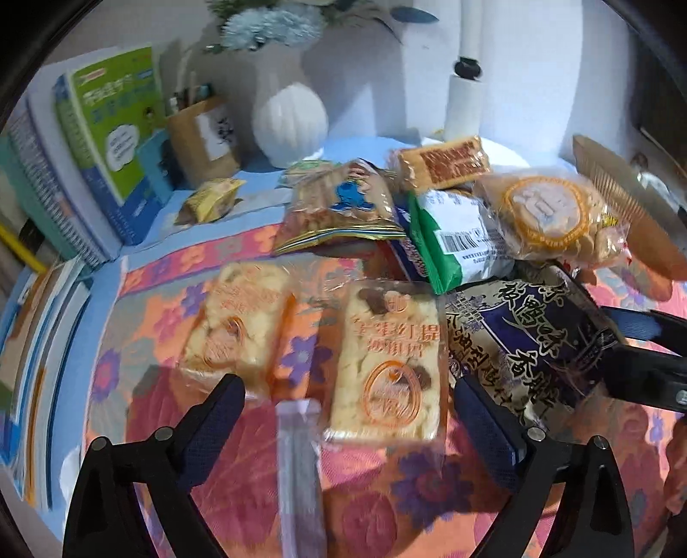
Operator: What's the straight distance from point <438, 250> over to the raisin cake pack @ <389, 364>? Use a full sentence.
Robot: A straight line from point <438, 250> to the raisin cake pack @ <389, 364> would be 6.1 centimetres long.
Operator: What's the straight distance from point <213, 125> over to the floral tablecloth @ <223, 485>? Use a full sentence.
Robot: A straight line from point <213, 125> to the floral tablecloth @ <223, 485> would be 37.3 centimetres long.
Operator: What's the straight distance from point <268, 97> over to point <409, 219>? Use a full sentence.
Robot: A straight line from point <268, 97> to point <409, 219> would be 23.6 centimetres long.
Operator: What's the straight distance from point <120, 247> over to point <424, 429>? Use a full sentence.
Robot: A straight line from point <120, 247> to point <424, 429> would be 40.3 centimetres long.
Operator: The floral tablecloth @ <223, 485> vs point <213, 125>, which is nearer the lens? Use a full sentence.
Robot: Between the floral tablecloth @ <223, 485> and point <213, 125>, the one closer to the camera is the floral tablecloth @ <223, 485>.
Operator: 64 centimetres — is point <120, 247> closer than that to the camera?
Robot: Yep.
Operator: From the camera's viewpoint, is point <409, 219> closer in than point <424, 429>?
Robot: Nope.
Operator: Which lies at a shorter distance from the camera: point <268, 97> or the raisin cake pack @ <389, 364>? Use a full sentence.
Robot: Out of point <268, 97> and the raisin cake pack @ <389, 364>, closest to the camera is the raisin cake pack @ <389, 364>.
